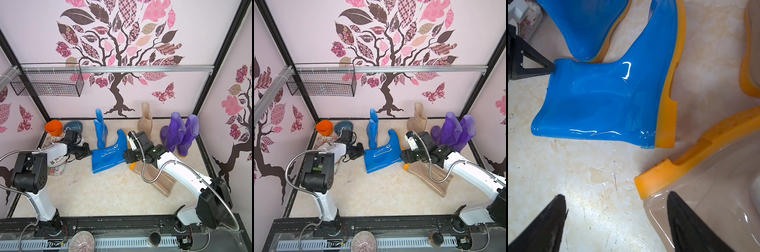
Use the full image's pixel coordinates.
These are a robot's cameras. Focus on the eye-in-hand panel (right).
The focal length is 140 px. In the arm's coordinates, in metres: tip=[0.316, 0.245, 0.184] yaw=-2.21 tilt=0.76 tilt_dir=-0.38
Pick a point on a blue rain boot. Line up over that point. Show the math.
Blue rain boot: at (605, 100)
Spot straight below the gripper: (636, 180)
Offset right in the image ≈ -0.052 m
Offset up in the image ≈ 0.125 m
Image right, in the arm's axes = (cos(yaw), sin(yaw)) = (cos(-2.21), sin(-2.21)) = (-0.597, -0.803)
Image up, in the arm's axes = (-sin(yaw), cos(yaw)) = (0.803, -0.597)
Move = offset right × image right + offset up × image up = -0.052 × (-0.597, -0.803) + 0.125 × (0.803, -0.597) = (0.131, -0.033) m
Goal = tip + move = (0.316, 0.245) + (0.131, -0.033) = (0.447, 0.212) m
Length of the move = √(0.131² + (-0.033)²) = 0.135 m
Lined up to begin with (within 0.02 m)? 0.135 ≥ 0.02, so no
